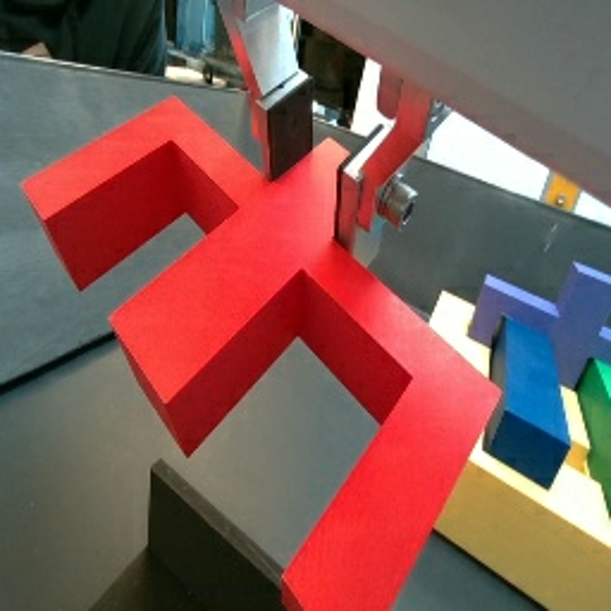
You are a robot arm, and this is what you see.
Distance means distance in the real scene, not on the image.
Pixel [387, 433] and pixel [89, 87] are 416 millimeters apart.
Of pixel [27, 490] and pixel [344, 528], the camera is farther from pixel [27, 490].
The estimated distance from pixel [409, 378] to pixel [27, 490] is 222 millimeters.
